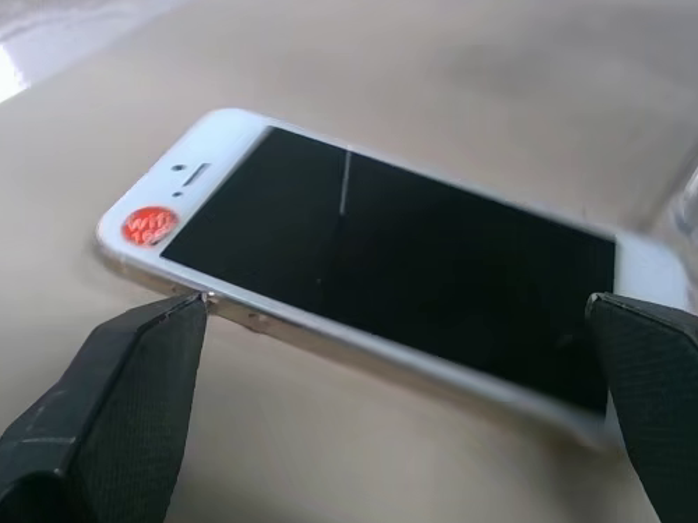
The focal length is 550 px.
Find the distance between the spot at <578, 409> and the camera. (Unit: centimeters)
9.7
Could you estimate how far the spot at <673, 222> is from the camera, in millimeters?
143
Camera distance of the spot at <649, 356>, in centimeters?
8.1
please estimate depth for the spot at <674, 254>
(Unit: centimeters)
13.0
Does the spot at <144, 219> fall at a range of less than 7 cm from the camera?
No
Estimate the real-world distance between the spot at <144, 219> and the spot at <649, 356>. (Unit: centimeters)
10.0
